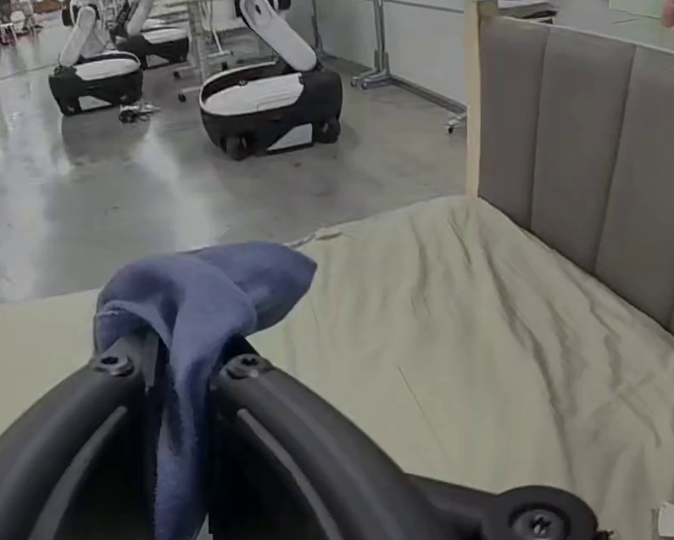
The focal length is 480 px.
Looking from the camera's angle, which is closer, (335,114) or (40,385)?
(40,385)

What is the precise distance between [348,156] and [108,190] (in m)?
1.16

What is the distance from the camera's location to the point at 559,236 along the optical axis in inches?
30.89

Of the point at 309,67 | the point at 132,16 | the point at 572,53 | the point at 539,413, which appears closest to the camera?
the point at 539,413

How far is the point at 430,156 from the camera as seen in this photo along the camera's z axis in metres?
2.21

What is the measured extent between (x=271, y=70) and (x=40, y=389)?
6.854 feet

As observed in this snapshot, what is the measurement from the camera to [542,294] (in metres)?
0.72

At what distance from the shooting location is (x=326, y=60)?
3.84m

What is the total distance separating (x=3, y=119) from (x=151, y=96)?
4.474 feet

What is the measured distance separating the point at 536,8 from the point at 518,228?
323.8 centimetres

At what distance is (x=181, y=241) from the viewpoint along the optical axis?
5.695 ft

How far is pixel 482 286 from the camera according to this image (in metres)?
0.75

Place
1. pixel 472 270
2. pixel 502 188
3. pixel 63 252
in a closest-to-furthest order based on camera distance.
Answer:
pixel 472 270
pixel 502 188
pixel 63 252

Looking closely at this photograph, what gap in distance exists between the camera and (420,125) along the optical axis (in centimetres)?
250.7

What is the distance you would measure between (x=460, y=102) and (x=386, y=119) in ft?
1.42

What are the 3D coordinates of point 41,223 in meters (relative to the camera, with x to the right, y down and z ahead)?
(-1.291, -0.155, 1.852)

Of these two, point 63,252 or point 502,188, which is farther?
point 63,252

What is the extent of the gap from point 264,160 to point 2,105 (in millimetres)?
3202

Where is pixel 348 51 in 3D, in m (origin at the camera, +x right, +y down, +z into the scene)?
(0.144, -1.625, 3.448)

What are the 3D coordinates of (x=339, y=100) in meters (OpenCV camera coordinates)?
(0.034, -0.816, 2.291)

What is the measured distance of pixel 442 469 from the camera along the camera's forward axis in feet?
1.68

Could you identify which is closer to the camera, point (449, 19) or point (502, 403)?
point (502, 403)

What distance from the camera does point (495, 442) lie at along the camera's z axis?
53.5 cm
